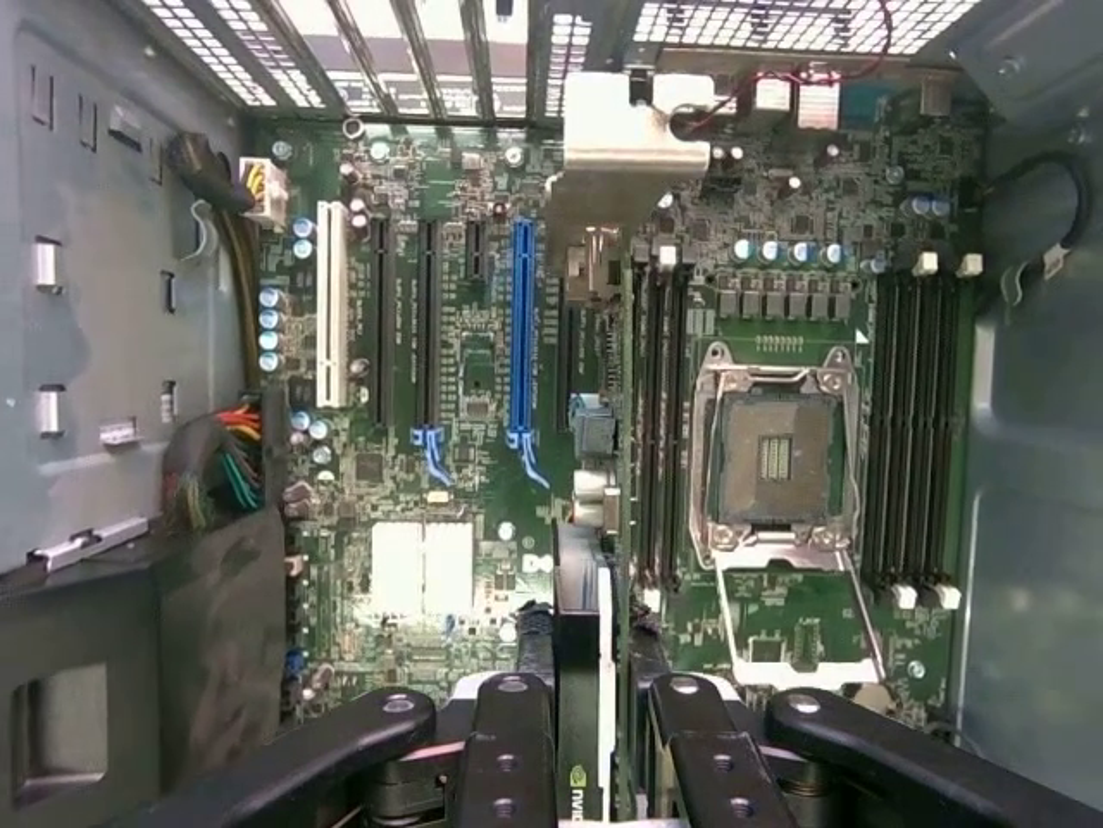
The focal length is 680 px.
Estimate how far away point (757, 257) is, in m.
0.302
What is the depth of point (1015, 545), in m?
0.283
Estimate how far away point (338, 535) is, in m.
0.303
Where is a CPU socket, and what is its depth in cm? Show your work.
Pixel: (776, 430)
Edge pixels: (773, 560), (776, 365)
Span in the image = √((776 - 773)² + (560 - 365)²) = 195 px
Actual span ≈ 8.7 cm
Distance = focal length · actual span / span in the image = 680 · 8.7 / 195 = 30.3 cm
